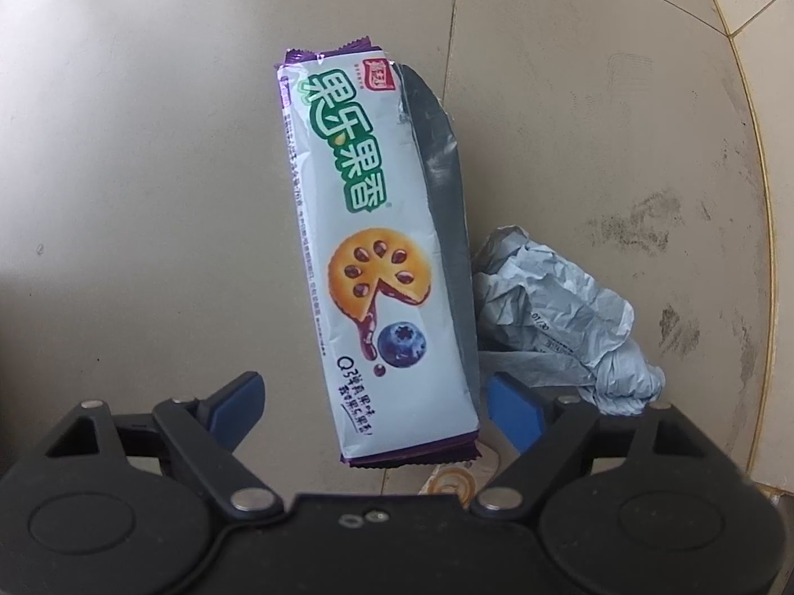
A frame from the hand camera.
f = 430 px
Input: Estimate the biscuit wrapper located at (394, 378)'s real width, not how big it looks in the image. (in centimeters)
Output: Just about 4.9 cm.
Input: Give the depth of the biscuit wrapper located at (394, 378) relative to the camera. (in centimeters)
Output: 15.0 cm from the camera.
